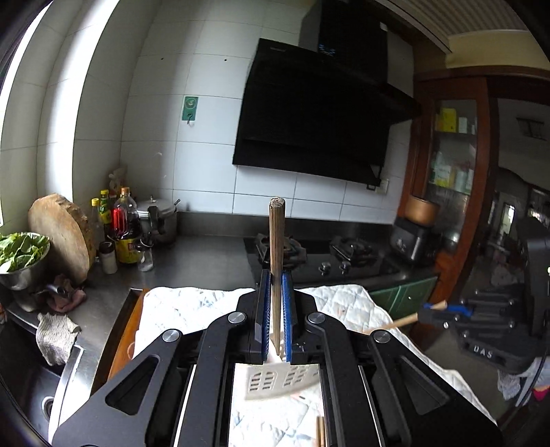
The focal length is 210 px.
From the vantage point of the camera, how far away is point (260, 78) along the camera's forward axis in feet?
2.61

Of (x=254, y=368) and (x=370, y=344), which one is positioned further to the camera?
(x=254, y=368)

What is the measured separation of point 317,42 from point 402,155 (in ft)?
3.27

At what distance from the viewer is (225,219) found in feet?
3.57

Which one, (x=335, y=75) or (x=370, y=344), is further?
(x=335, y=75)

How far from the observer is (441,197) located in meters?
1.09

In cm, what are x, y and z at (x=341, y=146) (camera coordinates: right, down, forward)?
(34.3, -40.9, 105.6)

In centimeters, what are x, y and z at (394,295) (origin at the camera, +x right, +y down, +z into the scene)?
(57.5, 36.1, 88.9)

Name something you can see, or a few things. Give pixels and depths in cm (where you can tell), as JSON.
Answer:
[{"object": "cream slotted utensil holder", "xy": [275, 380], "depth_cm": 27.9}, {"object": "brown chopstick", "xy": [277, 254], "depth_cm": 10.7}, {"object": "wooden stick", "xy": [395, 323]}]

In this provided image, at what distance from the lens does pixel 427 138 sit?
1.12 m

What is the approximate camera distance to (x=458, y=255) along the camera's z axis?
2.954 feet

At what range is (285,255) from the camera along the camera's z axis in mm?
919

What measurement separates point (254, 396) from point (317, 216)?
106.4 centimetres

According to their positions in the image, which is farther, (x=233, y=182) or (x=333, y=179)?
(x=333, y=179)

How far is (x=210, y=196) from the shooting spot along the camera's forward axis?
105.5 cm

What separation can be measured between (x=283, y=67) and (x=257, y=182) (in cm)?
59.8

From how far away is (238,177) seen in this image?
41.80 inches

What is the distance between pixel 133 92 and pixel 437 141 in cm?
189.7
